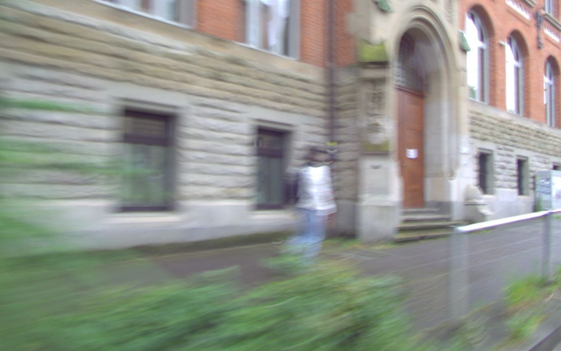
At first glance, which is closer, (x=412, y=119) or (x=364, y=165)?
(x=364, y=165)

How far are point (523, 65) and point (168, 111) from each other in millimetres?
14525

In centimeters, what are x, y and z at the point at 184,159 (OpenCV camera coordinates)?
(-167, -27, 712)

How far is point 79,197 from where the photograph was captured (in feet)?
19.5

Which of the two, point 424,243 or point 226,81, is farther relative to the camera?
point 424,243

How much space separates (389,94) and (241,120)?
3.50 m

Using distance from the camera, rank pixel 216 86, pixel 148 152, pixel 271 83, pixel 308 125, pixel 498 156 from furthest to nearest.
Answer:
pixel 498 156 > pixel 308 125 > pixel 271 83 > pixel 216 86 > pixel 148 152

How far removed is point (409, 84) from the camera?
11.3 metres

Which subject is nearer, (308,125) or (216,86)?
(216,86)

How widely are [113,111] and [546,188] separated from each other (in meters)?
15.1

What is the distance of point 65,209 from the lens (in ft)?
18.8

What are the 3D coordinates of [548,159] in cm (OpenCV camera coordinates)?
(1011, -57, 1649)

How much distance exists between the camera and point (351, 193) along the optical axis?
918cm

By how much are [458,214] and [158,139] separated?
8137 millimetres

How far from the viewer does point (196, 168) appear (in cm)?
724

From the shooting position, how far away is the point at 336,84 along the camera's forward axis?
31.6 feet

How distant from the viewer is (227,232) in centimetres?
763

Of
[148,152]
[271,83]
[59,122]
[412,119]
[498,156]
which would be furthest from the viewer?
[498,156]

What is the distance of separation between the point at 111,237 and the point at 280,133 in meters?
4.24

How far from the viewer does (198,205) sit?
7.22 meters

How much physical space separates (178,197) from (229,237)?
1199 mm

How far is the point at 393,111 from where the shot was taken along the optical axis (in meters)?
9.54

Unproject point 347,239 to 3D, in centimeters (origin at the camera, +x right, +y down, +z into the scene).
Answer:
(130, 121, 829)
